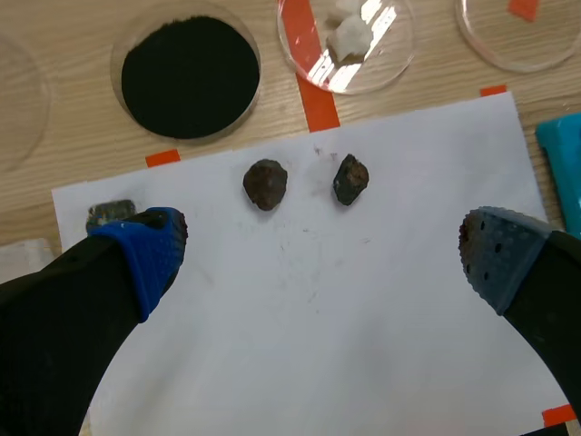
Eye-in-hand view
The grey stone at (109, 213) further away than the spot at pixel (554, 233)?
yes
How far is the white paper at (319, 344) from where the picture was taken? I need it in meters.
0.21 m
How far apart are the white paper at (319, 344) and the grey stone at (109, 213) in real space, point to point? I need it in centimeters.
14 cm
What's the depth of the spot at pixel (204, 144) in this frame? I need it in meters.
0.22 m
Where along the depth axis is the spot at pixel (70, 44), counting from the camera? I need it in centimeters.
22 cm
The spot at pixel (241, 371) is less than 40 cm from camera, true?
yes
